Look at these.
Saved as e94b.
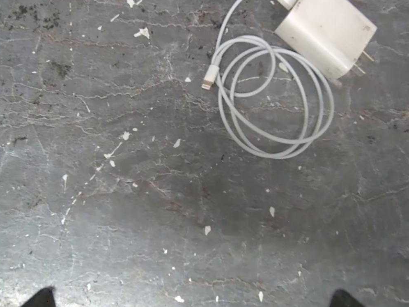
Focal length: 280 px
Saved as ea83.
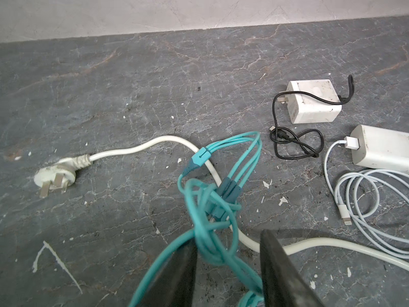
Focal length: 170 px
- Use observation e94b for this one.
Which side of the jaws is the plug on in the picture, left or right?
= right
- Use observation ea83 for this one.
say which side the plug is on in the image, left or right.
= left
